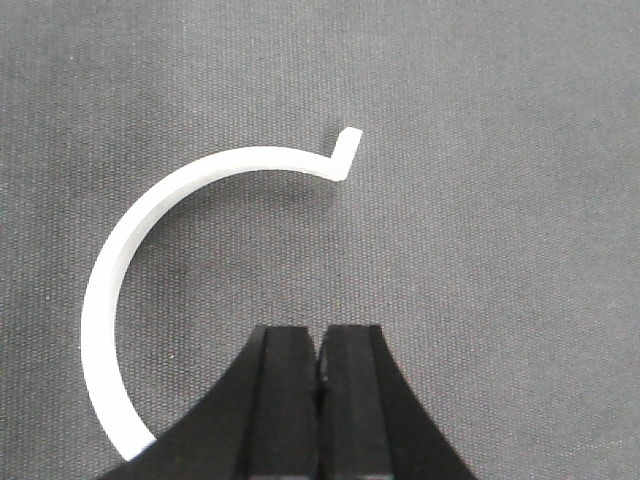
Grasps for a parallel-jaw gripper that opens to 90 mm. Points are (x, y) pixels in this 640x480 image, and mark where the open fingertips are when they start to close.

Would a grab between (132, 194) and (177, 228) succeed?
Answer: Yes

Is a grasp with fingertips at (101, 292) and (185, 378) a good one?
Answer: No

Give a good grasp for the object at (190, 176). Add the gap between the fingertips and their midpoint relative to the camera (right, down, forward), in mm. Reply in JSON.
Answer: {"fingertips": [[125, 187], [186, 234]], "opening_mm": 35, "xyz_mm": [-71, -3, 231]}

